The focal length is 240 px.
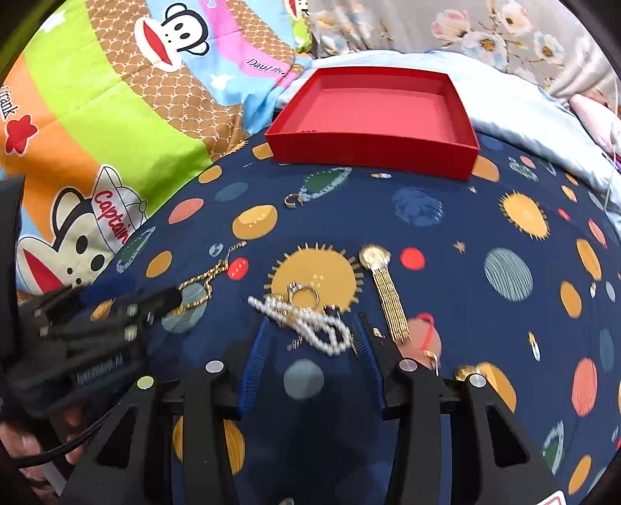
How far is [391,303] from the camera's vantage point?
151 millimetres

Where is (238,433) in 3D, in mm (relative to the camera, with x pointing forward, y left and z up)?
(114, 45, -105)

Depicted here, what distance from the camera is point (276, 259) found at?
0.192 metres

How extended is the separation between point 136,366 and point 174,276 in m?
0.127

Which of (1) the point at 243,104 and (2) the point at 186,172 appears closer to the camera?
(2) the point at 186,172

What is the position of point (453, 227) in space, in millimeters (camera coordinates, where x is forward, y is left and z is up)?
(183, -124, 30)

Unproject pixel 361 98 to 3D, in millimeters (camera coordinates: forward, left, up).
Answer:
(338, -85, 279)

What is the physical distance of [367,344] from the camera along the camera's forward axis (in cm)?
8.9

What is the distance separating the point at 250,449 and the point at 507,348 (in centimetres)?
17.7

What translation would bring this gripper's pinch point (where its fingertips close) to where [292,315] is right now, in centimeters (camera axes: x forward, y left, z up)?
(1.8, 1.3, 0.3)

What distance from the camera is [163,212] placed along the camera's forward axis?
275mm

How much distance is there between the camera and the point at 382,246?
18.4 centimetres

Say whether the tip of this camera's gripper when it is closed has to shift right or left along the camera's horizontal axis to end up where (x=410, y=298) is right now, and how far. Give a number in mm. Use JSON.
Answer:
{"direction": "right", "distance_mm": 67}

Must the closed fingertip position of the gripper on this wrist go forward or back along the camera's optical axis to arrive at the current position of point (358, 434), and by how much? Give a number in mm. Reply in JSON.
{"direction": "back", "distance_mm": 22}

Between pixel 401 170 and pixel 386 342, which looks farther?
pixel 401 170

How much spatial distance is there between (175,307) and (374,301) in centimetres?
13.7

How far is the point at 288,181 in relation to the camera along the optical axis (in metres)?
0.258

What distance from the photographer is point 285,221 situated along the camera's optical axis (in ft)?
0.715

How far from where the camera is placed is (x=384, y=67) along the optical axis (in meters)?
0.303

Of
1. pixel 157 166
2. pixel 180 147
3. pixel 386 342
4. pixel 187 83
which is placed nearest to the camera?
pixel 386 342

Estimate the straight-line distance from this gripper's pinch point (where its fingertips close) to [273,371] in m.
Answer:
0.042

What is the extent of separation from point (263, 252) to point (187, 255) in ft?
0.267

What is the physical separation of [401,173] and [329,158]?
0.274ft

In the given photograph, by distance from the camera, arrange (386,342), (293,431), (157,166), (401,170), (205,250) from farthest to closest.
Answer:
(157,166)
(401,170)
(205,250)
(293,431)
(386,342)

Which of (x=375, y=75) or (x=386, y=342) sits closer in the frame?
(x=386, y=342)

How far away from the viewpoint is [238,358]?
0.083 m

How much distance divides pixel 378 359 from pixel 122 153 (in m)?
0.367
